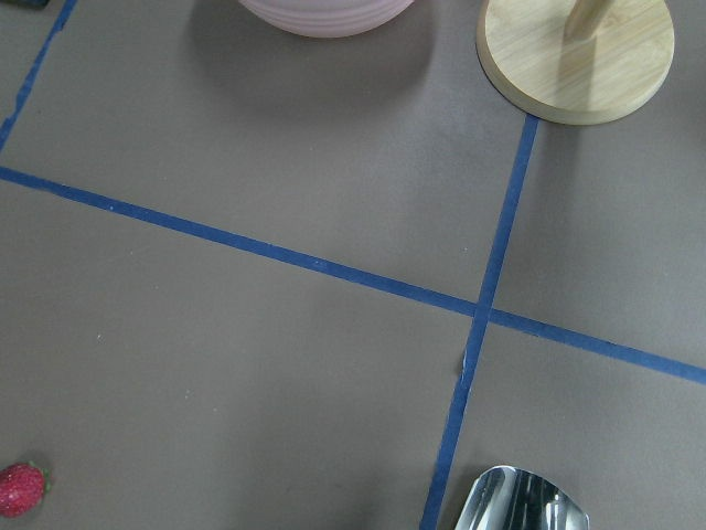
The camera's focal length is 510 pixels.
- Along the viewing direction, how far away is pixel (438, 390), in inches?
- about 13.7 inches
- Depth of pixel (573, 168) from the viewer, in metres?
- about 0.381 metres
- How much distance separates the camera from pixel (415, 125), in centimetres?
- about 39.4 centimetres
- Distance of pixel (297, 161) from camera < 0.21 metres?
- no
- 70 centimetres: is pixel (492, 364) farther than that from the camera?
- no
